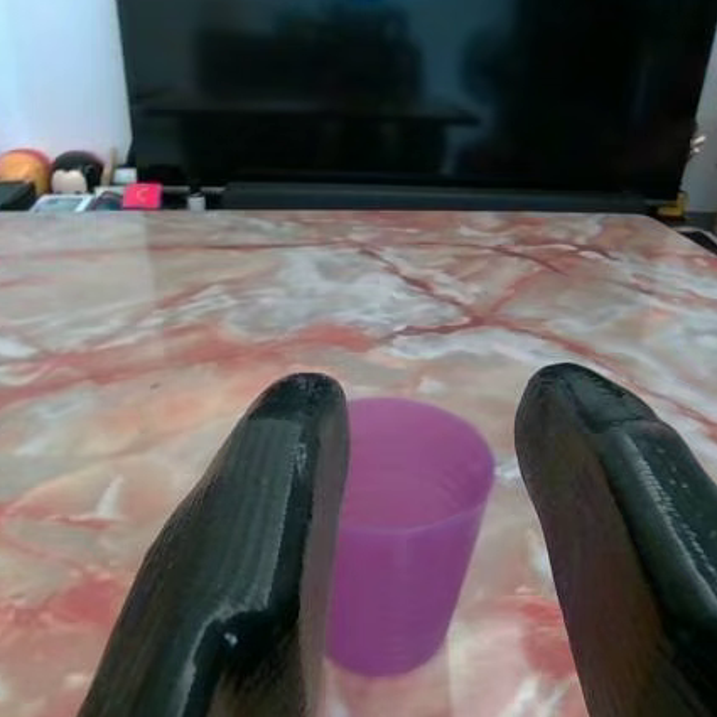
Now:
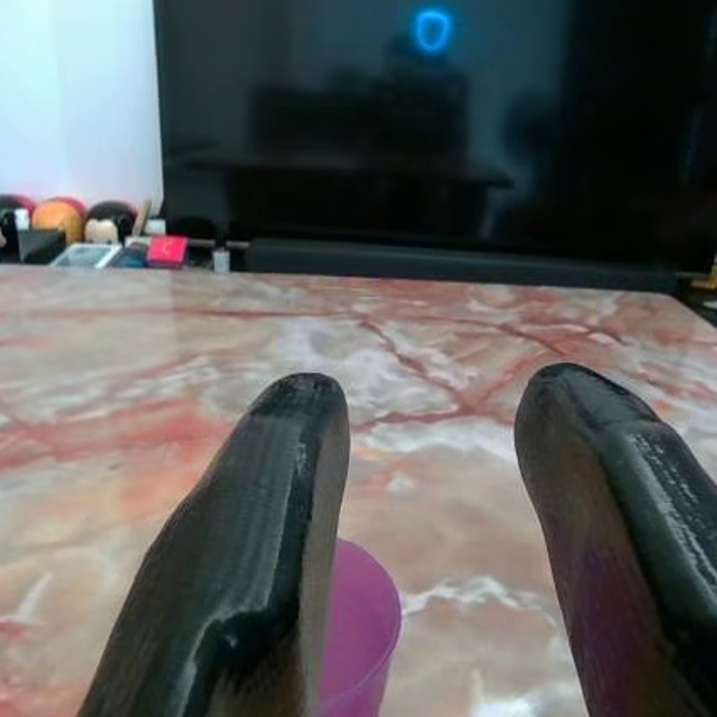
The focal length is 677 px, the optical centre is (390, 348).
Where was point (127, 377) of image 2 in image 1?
[144, 307]
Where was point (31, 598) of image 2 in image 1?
[107, 498]
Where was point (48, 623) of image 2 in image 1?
[129, 517]
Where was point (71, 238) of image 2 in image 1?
[40, 189]
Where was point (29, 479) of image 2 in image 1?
[75, 401]
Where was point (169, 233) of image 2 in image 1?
[141, 181]
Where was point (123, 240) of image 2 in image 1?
[93, 190]
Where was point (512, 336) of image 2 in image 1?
[507, 256]
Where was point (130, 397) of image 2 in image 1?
[153, 325]
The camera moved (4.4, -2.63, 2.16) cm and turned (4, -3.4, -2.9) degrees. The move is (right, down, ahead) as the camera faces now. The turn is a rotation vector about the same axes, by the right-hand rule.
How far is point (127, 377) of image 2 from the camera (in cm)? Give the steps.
In image 1: (144, 307)
Lens distortion: small
Corrected for the turn = (144, 307) rotated by (-4, 3.4, 2.9) degrees = (190, 344)
Disparity in x = 190 - 127 = 63 px
Pixels from centre = 190 - 390 = -200 px
Depth = (focal length · move right - pixels from centre · move ahead) / disparity = (677 · 4.4 - (-200) · 2.16) / 63 = (2978.8 - (-432)) / 63 = 3410.8 / 63 = 54.1 cm
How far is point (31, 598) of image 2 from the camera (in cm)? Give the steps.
In image 1: (107, 498)
Lens distortion: small
Corrected for the turn = (107, 498) rotated by (-4, 3.4, 2.9) degrees = (140, 531)
Disparity in x = 140 - 31 = 109 px
Pixels from centre = 140 - 390 = -250 px
Depth = (focal length · move right - pixels from centre · move ahead) / disparity = (677 · 4.4 - (-250) · 2.16) / 109 = (2978.8 - (-540)) / 109 = 3518.8 / 109 = 32.3 cm
